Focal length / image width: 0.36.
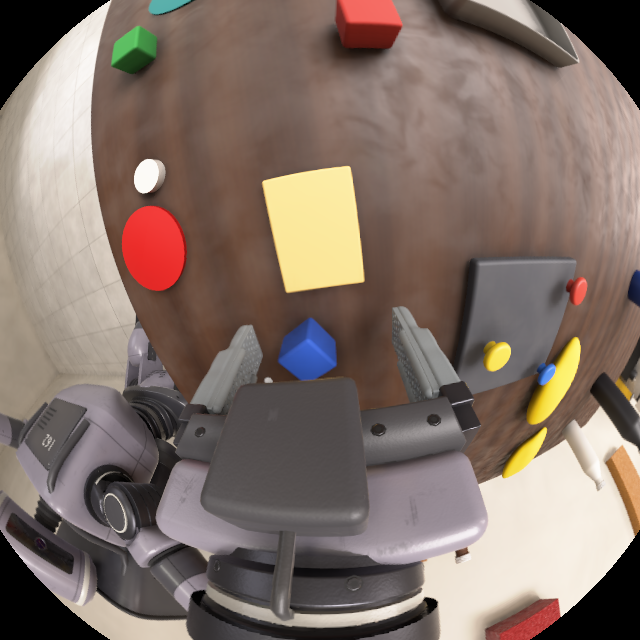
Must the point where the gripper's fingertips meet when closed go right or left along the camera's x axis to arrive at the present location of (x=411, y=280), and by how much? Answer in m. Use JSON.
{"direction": "right", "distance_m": 0.069}

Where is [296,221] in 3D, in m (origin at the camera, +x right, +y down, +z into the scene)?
(-0.016, -0.066, 0.145)

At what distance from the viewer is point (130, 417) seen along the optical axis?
0.30 metres

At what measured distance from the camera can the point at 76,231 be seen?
883mm

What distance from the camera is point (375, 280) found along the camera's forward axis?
6.68 inches

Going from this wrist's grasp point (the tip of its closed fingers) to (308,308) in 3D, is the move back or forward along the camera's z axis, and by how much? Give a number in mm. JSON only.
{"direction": "forward", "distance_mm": 25}

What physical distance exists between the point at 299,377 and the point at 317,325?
0.04 m

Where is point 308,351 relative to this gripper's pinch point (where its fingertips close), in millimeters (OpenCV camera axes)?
(-10, 13, 4)

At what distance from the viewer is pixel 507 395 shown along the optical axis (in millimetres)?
244

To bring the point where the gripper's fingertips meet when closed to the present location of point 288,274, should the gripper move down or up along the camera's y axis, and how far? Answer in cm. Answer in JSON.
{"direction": "up", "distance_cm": 4.2}

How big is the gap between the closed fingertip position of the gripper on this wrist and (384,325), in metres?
0.06

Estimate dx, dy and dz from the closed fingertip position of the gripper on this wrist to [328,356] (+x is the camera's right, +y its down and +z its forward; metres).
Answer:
(0.004, 0.017, 0.008)

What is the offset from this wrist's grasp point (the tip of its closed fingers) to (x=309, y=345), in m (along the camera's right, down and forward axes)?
(-0.009, 0.008, 0.001)

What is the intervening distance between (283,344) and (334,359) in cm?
4.3

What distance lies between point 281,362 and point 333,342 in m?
0.05

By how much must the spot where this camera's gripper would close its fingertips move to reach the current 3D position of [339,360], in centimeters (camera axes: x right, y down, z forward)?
(1.6, 2.8, 5.1)

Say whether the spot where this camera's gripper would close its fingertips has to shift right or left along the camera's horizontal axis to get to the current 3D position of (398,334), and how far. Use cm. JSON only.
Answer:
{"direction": "right", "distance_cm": 4.6}

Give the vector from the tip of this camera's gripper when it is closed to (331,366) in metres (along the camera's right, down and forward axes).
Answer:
(0.006, 0.025, 0.010)

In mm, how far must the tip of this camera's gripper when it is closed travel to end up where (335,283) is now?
38

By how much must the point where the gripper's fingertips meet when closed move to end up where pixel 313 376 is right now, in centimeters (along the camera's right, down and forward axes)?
(-0.7, 3.4, 1.6)
